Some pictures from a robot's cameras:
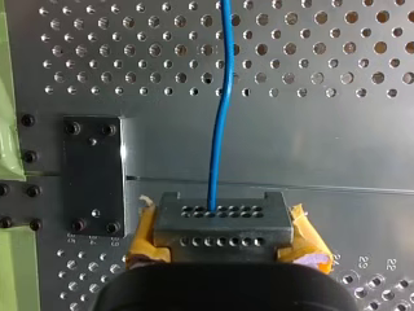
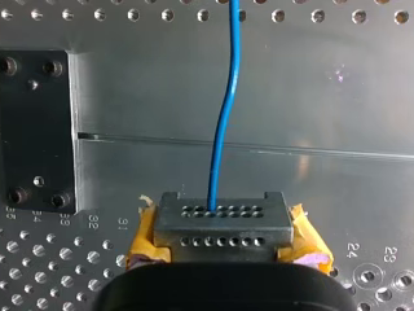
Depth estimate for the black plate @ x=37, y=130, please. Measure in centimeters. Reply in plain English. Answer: The distance from the camera to the black plate @ x=37, y=130 comes out to 24.1 cm.
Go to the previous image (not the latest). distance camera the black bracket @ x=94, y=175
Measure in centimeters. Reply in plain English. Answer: Measured from the camera, the black bracket @ x=94, y=175 is 31.8 cm away.
